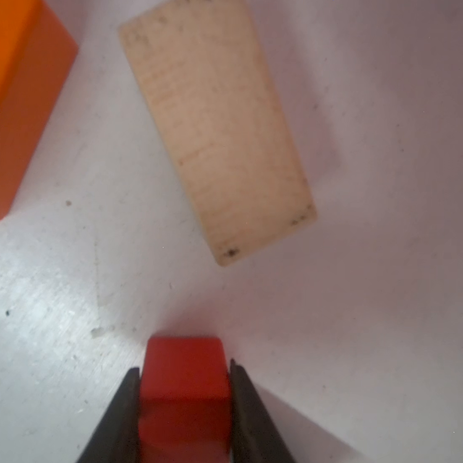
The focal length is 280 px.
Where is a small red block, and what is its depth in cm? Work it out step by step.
Pixel: (184, 422)
Endpoints: (140, 405), (230, 405)
Span in the image = 230 − 140 = 90 px
Real span ≈ 2.5 cm
Depth = focal length × real span / span in the image = 280 × 2.5 / 90 = 7.8 cm
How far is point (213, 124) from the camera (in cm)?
7.2
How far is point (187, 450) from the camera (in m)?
0.08
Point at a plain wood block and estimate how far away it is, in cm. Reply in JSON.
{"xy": [192, 48], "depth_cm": 6.7}
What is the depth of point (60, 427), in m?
0.12
